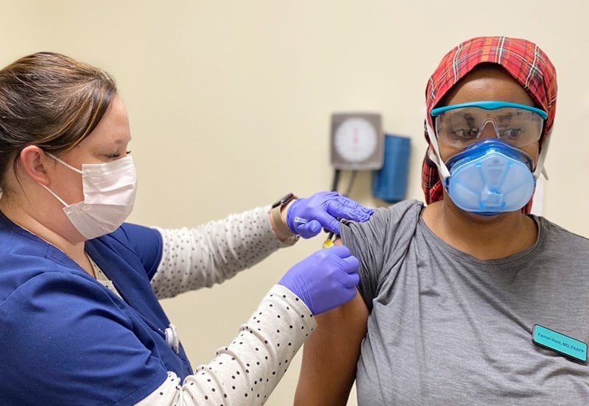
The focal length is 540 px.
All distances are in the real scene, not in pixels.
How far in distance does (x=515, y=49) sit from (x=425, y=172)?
34 centimetres

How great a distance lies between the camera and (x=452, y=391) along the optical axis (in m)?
1.01

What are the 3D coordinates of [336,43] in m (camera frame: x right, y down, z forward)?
(0.15, -0.55, 1.87)

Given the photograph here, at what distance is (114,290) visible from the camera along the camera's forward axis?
1.24 m

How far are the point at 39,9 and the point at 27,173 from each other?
148 cm

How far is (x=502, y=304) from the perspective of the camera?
1.08 meters

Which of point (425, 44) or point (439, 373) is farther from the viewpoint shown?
point (425, 44)

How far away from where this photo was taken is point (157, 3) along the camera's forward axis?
2148 millimetres

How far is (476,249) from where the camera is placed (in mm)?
1161

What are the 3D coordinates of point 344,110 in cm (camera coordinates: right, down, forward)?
(18, -32, 189)

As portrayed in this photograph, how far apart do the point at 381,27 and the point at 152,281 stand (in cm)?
110

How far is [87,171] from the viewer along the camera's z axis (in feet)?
3.69

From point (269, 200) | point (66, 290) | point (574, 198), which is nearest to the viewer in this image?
point (66, 290)

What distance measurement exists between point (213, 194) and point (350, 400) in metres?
1.03

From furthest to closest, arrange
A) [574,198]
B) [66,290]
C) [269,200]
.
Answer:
1. [269,200]
2. [574,198]
3. [66,290]

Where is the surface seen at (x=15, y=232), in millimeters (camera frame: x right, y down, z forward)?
(-555, 59, 1078)

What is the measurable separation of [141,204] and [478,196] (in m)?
1.59

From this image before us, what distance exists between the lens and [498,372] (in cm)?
101

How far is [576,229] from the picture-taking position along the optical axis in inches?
67.9

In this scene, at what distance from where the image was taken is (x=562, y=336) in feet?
3.40

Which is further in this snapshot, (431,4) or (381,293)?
(431,4)

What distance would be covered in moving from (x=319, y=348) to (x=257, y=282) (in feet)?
2.95

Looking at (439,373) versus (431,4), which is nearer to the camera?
(439,373)
